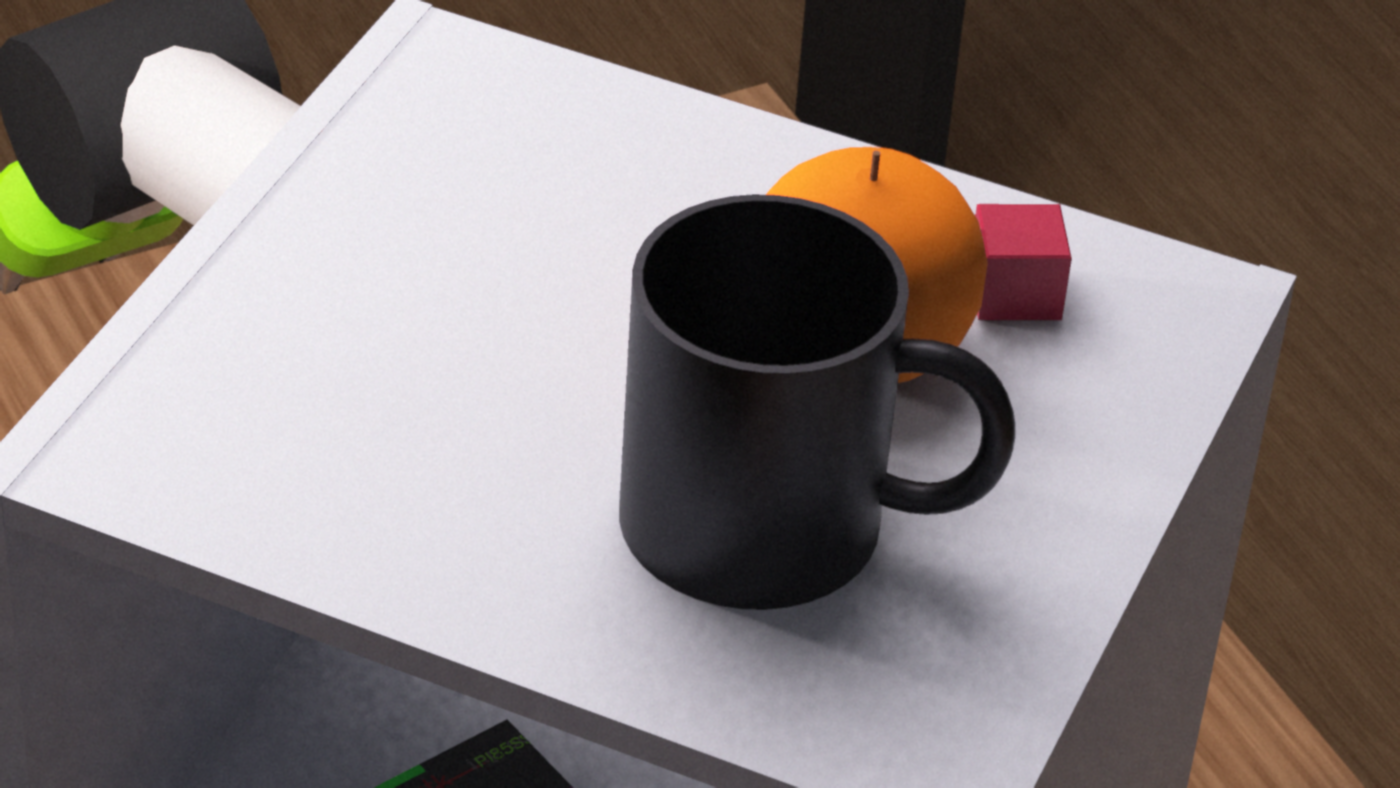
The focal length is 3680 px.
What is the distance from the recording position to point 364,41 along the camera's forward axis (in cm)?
129.5

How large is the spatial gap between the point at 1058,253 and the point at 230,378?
0.878ft

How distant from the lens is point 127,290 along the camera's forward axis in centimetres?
223.6

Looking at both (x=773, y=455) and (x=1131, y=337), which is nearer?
(x=773, y=455)

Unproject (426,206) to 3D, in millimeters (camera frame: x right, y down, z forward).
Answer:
(-91, -63, 1229)

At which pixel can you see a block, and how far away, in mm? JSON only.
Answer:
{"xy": [1024, 261], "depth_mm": 1184}

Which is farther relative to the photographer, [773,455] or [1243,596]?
[1243,596]

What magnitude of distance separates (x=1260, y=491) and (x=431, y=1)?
107.5 cm

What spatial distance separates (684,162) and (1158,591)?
0.227 metres

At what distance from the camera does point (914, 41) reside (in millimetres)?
3335

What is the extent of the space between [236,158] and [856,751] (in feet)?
2.166

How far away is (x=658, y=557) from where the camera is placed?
1.097m

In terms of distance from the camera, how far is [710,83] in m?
3.830

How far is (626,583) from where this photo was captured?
3.614 ft

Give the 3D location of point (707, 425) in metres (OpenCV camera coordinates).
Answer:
(0.002, 0.009, 1.052)

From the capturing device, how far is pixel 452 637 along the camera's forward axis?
1081 mm

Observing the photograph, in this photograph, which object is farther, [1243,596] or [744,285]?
[1243,596]

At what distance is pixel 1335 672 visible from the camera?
3239 millimetres
